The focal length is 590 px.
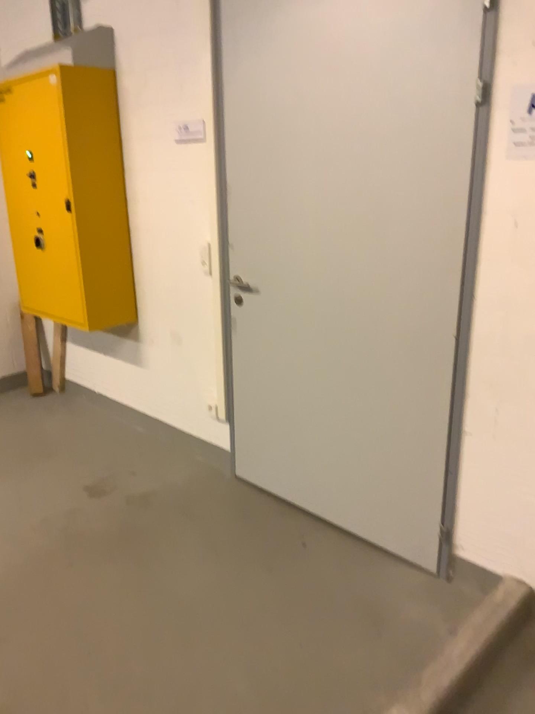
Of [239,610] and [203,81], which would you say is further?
[203,81]

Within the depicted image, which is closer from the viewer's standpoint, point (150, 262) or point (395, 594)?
point (395, 594)

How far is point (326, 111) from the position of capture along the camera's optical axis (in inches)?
84.7

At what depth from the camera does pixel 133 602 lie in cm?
216

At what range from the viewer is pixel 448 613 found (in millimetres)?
2076

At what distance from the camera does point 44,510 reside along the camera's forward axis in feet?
9.04

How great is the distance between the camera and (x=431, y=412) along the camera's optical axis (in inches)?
83.2

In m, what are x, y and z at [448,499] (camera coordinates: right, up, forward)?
(0.66, -0.54, 2.15)

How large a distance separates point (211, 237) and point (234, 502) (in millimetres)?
1246

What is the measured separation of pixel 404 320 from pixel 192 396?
141 centimetres

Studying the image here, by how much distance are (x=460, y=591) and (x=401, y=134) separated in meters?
1.63

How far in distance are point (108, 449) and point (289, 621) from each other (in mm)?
1666

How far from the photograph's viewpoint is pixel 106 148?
3061 millimetres

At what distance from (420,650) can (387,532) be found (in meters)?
0.52

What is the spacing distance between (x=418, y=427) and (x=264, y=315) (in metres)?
0.84

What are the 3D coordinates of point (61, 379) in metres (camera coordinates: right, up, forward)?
(-1.45, -0.21, 4.18)

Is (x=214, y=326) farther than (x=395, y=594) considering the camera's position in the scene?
Yes

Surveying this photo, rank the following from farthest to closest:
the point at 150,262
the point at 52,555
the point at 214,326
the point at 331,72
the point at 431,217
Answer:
the point at 150,262, the point at 214,326, the point at 52,555, the point at 331,72, the point at 431,217

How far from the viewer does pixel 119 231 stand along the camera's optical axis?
10.5 ft

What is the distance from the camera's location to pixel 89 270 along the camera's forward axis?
3141 millimetres

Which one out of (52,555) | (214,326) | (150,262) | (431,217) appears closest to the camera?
(431,217)

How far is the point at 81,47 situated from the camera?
9.61ft

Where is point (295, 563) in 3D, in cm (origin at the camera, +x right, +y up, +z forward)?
(12, -85, 236)
